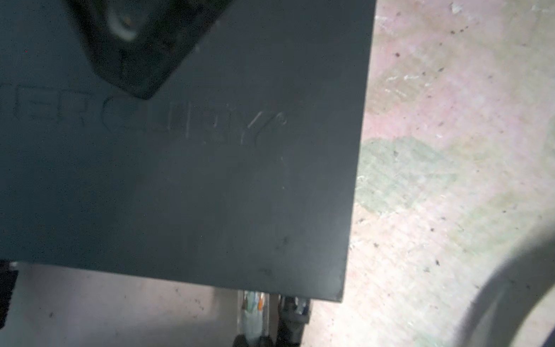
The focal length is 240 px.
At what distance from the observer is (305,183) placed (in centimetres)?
8.7

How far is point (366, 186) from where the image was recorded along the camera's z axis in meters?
0.110

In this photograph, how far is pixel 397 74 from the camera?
4.62 inches

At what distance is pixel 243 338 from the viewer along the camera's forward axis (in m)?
0.081

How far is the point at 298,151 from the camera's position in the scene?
0.291 feet

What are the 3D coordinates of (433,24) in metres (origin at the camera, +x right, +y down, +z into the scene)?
(0.067, -0.060, 0.121)

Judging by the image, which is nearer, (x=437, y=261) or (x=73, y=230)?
(x=73, y=230)

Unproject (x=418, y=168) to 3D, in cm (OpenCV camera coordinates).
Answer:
(6.1, -0.1, 11.3)

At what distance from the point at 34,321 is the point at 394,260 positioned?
162 mm

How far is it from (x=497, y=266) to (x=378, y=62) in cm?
9.8

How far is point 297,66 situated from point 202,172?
0.161 feet

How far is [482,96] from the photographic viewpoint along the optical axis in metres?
0.119

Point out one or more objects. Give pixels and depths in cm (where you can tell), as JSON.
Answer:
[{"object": "switch", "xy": [147, 181], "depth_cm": 8.0}, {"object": "clear plug", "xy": [252, 313]}, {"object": "black plug", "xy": [294, 317]}]

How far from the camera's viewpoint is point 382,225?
4.27 inches

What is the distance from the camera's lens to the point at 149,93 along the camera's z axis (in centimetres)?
7.9

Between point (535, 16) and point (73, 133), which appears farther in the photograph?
point (535, 16)

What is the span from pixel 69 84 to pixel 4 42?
28 millimetres
